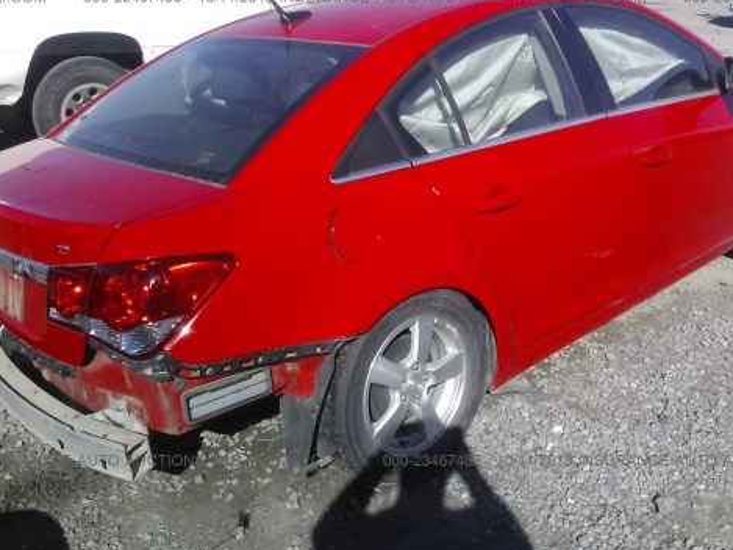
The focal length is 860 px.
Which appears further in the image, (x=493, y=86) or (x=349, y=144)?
(x=493, y=86)

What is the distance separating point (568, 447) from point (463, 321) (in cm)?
72

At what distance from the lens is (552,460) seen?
3.33m

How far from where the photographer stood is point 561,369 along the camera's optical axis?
157 inches

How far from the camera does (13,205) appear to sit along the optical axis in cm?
272

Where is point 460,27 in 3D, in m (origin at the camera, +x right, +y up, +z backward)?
(0.35, 0.94, -3.25)

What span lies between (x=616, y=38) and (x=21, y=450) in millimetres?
3113

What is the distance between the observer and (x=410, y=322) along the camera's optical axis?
2.97m

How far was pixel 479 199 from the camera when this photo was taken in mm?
3057

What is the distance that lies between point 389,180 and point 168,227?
2.56 feet

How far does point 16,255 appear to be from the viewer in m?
2.66

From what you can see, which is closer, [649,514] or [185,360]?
[185,360]

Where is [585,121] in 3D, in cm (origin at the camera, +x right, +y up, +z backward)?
(89, 63, -350)

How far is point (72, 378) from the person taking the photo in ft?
9.05

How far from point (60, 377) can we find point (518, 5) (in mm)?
2253

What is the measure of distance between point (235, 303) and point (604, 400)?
1916 millimetres

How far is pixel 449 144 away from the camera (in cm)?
311

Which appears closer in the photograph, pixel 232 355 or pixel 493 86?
pixel 232 355

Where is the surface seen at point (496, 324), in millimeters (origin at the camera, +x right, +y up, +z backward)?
(494, -187, -3271)

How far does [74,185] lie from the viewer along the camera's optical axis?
279 centimetres

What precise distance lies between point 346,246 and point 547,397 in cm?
148
